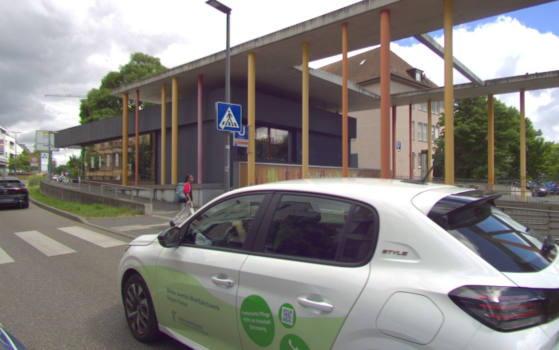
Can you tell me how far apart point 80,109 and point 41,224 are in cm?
4424

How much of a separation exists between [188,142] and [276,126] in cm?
482

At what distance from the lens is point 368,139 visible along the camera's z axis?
39.5 metres

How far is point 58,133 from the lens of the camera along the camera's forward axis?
3136 cm

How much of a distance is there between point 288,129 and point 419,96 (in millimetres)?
8002

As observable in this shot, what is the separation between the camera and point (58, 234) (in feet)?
31.7

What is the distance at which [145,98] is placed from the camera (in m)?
22.7

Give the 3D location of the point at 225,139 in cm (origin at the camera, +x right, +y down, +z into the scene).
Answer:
(-253, -162, 1667)

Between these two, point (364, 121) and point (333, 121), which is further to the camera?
point (364, 121)

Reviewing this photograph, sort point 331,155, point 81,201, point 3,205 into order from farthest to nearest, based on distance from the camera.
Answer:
point 331,155, point 81,201, point 3,205

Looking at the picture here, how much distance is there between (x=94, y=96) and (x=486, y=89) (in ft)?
158

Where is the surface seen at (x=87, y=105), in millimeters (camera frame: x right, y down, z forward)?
(-25197, -8855, 46938)

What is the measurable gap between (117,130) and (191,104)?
845cm

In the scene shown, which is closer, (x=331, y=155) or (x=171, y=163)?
(x=171, y=163)

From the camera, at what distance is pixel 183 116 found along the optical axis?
61.7 ft

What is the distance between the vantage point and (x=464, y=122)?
29073mm

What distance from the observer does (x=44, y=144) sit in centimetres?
3262

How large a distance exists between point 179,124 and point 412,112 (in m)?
30.1

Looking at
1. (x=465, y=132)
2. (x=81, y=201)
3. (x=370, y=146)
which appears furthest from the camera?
(x=370, y=146)

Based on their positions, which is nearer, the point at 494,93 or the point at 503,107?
the point at 494,93

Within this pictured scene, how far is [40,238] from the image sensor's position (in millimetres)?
9050

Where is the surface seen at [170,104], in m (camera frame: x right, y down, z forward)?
(-6.07, -3.84, 19.82)

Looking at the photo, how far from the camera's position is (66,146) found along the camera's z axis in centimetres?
3007
